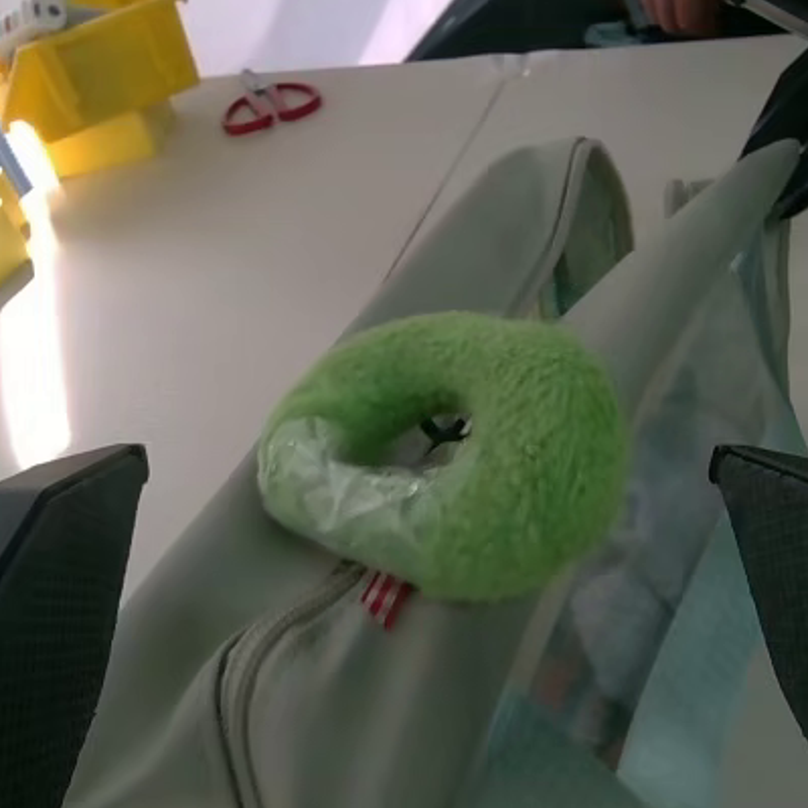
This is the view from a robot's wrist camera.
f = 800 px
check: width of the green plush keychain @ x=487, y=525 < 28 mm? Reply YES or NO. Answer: NO
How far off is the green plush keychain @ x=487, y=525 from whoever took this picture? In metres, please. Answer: 0.112 m
